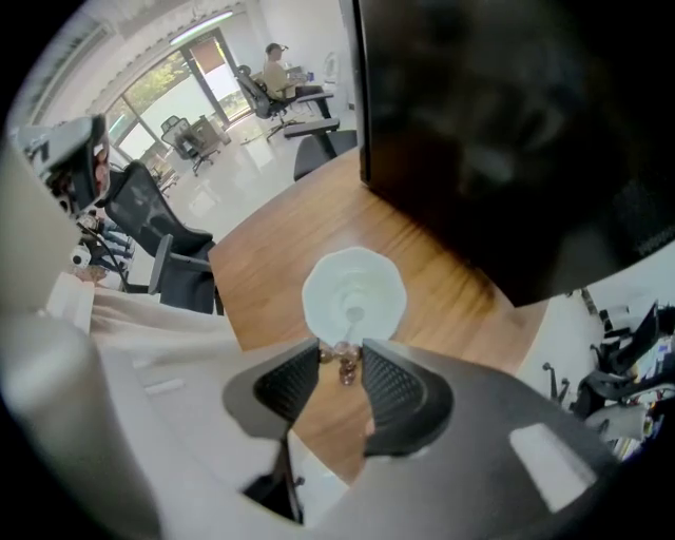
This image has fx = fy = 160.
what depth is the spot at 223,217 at approx. 62.5 inches
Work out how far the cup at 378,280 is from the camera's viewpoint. approx. 6.6 inches
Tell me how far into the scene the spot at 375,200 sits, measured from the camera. approx. 11.9 inches
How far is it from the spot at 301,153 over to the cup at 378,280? approx. 44.0 inches
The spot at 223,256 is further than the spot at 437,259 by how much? approx. 2.8 inches
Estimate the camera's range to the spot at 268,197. approx. 61.0 inches
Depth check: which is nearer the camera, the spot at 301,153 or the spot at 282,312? the spot at 282,312
